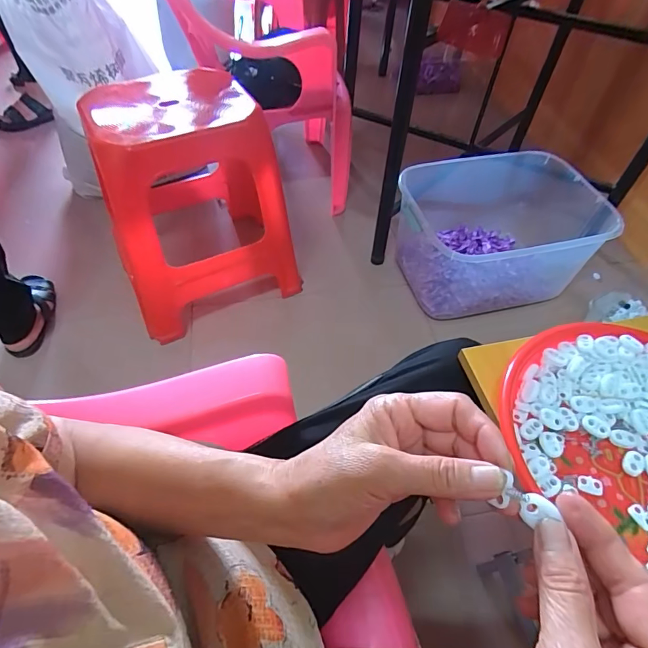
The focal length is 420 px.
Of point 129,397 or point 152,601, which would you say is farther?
point 129,397

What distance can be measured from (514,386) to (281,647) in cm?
28.0

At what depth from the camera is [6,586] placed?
0.184 metres

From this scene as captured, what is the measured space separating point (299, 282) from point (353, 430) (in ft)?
2.934

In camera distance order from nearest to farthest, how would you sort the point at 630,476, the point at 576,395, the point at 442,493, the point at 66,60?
the point at 442,493
the point at 630,476
the point at 576,395
the point at 66,60

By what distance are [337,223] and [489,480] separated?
117.2 cm

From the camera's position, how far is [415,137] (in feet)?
4.002

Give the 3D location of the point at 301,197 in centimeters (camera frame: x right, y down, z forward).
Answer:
(-7.6, -42.6, 142.0)

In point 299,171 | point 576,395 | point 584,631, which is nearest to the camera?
point 584,631

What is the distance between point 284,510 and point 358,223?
112.9cm

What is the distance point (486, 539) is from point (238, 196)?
3.360ft

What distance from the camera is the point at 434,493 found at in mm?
206

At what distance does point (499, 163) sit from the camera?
3.489 feet

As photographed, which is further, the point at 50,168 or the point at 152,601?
the point at 50,168

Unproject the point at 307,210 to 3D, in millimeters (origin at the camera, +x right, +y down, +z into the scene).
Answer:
(-55, -373, 1387)

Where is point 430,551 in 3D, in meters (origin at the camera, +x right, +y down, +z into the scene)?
(0.200, 0.425, 0.790)

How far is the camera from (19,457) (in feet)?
0.781

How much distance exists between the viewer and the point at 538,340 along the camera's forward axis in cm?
40.2

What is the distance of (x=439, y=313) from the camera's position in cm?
105.3

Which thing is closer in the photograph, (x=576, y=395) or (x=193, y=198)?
(x=576, y=395)

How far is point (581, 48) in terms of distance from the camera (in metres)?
1.214

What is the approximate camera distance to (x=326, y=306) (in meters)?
1.127

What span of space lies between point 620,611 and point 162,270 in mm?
884
